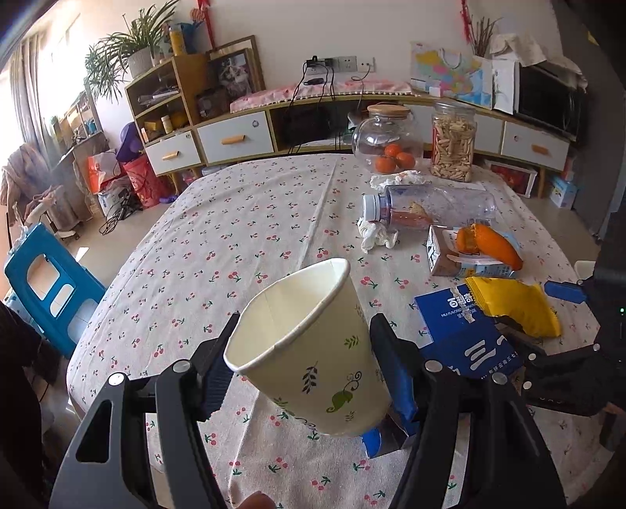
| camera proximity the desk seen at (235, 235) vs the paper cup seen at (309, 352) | the paper cup |
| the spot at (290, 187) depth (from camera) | 0.423 metres |
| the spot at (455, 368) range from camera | 0.129 metres |
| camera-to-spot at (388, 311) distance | 0.220 metres |
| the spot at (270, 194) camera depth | 0.416 metres |
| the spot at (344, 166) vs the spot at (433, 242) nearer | the spot at (433, 242) |
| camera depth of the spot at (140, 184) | 1.224 metres |
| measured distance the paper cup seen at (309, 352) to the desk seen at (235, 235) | 0.297 metres |
